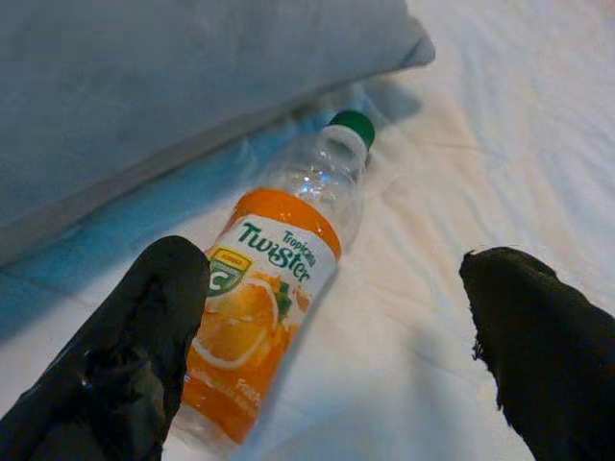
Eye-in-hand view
How far off is the bottle at 273,287 from whoever took this picture, in cm? Return JSON.
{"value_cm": 16.2}
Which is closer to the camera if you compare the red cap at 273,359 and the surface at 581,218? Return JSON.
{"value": null}
How far is the surface at 230,425 from me, looking through this camera, in cm? Return JSON.
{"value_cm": 14.1}
Is the separation between the surface at 396,322 and the camera under 10 cm? Return JSON.
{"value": false}
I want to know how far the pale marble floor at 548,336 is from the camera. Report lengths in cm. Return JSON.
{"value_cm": null}
